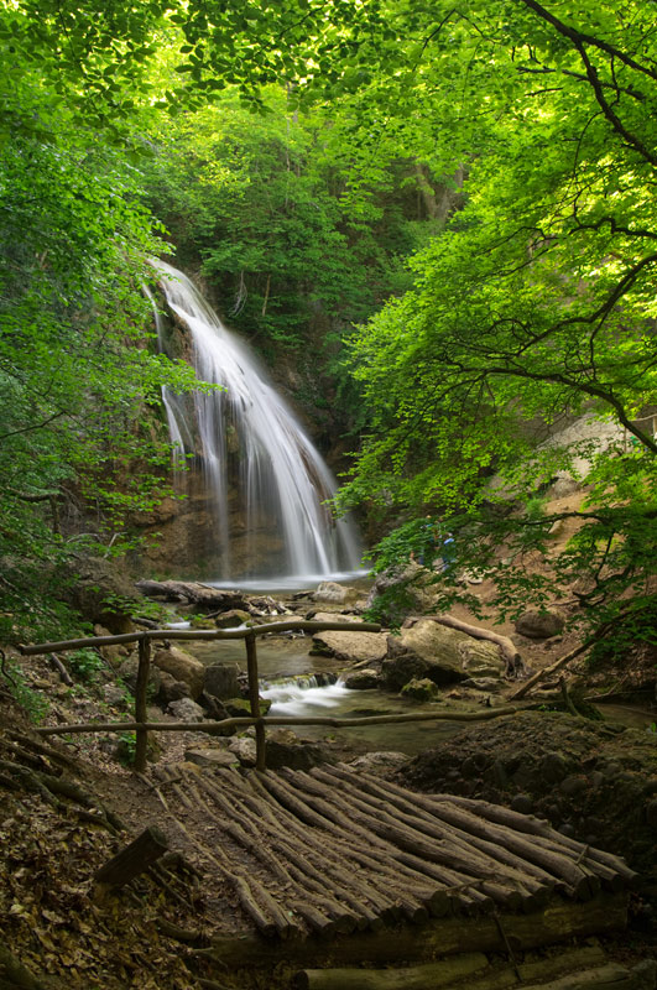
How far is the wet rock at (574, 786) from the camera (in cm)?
471.5
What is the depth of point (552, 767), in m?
4.895
